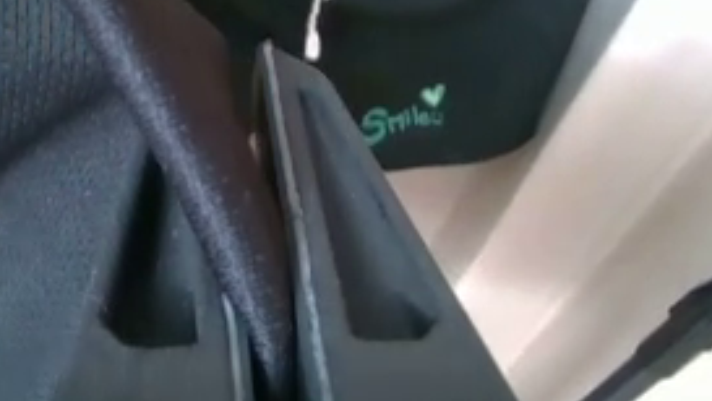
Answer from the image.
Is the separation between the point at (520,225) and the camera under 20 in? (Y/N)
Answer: N
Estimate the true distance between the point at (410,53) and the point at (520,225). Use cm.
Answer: 28.4 cm
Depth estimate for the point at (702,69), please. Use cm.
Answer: 75.1 cm
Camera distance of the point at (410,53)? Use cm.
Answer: 72.6 cm
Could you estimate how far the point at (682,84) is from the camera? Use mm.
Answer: 768 mm
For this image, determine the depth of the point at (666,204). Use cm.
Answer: 84.9 cm
